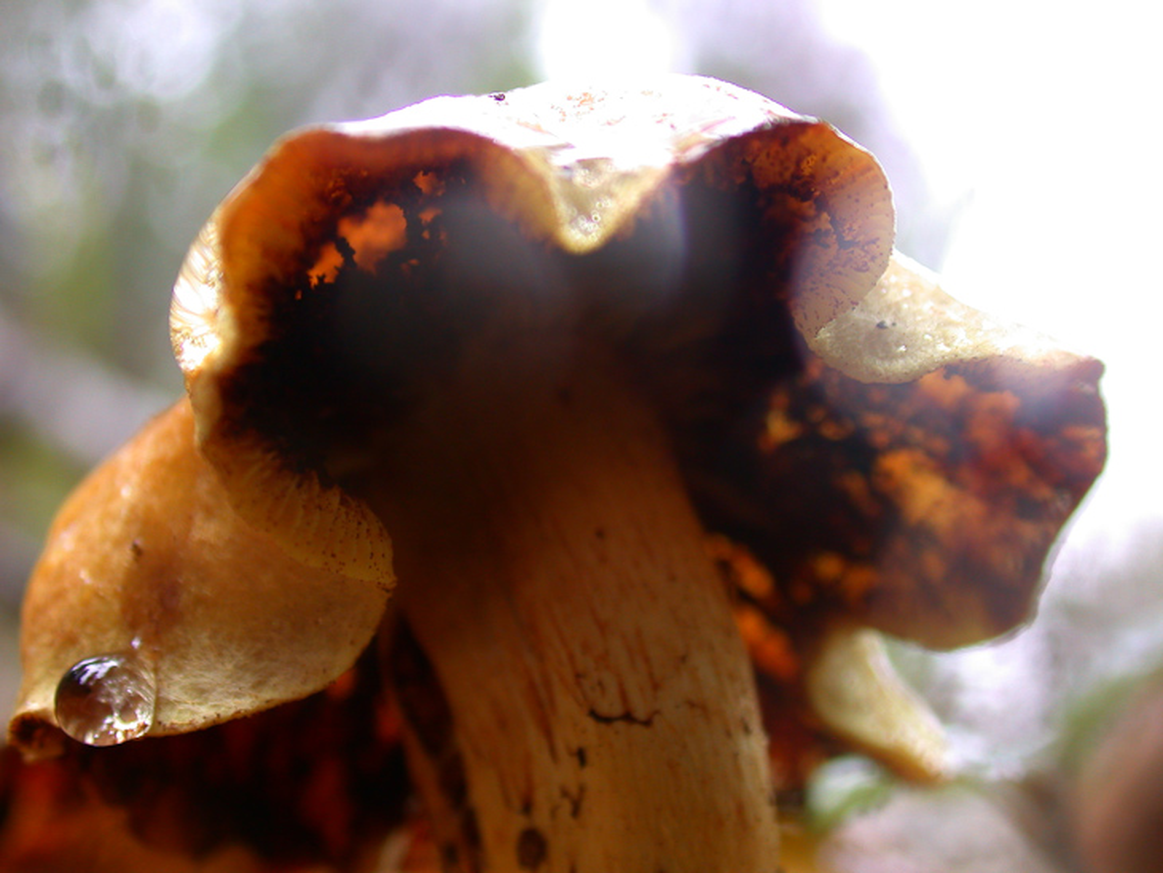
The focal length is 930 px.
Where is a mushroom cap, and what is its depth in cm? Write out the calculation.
Pixel: (636, 260)
Edges: (86, 483), (1098, 364)
Apparent span = √((1098 − 86)² + (483 − 364)²) = 1019 px
True span ≈ 5.1 cm
Depth = focal length × true span / apparent span = 930 × 5.1 / 1019 = 4.7 cm
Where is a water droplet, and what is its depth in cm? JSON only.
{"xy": [107, 700], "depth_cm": 4.3}
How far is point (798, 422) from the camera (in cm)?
6.3
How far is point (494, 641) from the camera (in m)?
0.054
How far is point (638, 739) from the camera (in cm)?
4.9
